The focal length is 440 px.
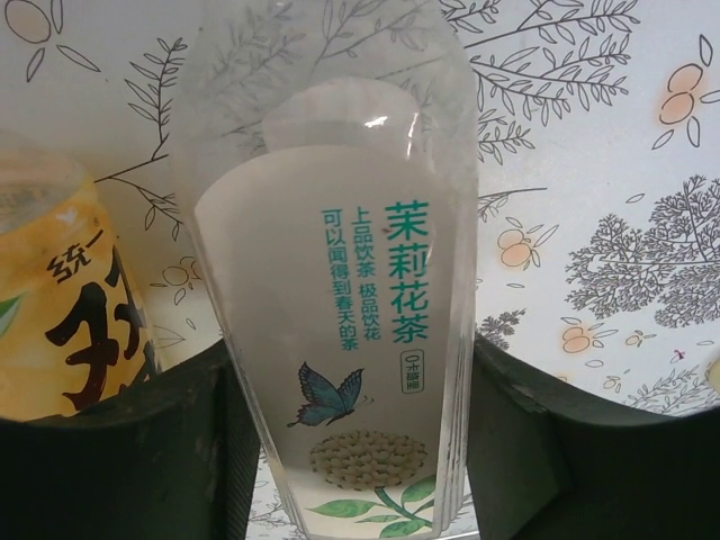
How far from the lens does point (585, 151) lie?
0.131 m

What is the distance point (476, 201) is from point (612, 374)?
0.119 metres

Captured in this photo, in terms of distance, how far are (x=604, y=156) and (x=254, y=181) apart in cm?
11.4

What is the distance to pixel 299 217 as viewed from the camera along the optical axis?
7.0 cm

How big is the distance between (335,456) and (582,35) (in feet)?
0.399

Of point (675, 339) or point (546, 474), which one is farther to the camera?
point (675, 339)

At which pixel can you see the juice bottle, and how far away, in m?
(56, 305), 0.092 m

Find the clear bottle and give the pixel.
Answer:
(360, 315)

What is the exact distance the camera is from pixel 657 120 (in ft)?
0.417

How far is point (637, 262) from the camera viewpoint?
6.25 inches

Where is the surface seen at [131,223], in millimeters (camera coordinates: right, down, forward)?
(-69, -15, 134)

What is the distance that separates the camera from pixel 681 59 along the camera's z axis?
117mm

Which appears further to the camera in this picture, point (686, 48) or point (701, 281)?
point (701, 281)

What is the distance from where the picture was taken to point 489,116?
4.83 inches

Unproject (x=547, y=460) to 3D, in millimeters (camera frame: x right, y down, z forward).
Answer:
(28, 28, 64)

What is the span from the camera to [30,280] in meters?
0.086

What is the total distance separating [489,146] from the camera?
0.128m

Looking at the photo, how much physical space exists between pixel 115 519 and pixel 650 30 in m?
0.152

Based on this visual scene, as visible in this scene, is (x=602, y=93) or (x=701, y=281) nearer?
(x=602, y=93)
